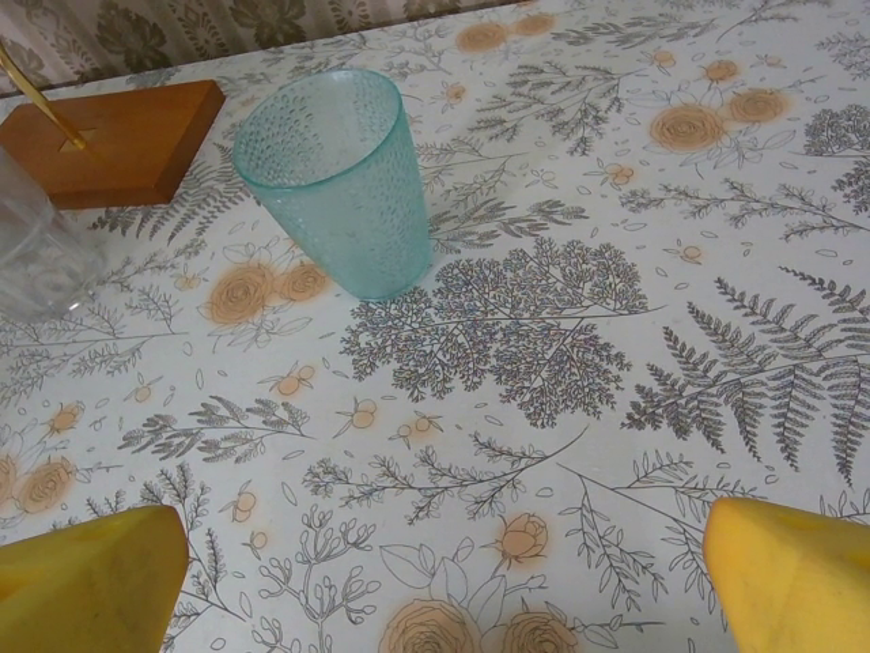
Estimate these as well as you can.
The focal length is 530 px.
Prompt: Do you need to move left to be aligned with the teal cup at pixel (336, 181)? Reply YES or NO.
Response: YES

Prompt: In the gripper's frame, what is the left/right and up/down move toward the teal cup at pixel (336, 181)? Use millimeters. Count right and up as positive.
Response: -39, 36

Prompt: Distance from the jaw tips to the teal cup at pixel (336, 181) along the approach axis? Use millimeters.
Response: 138

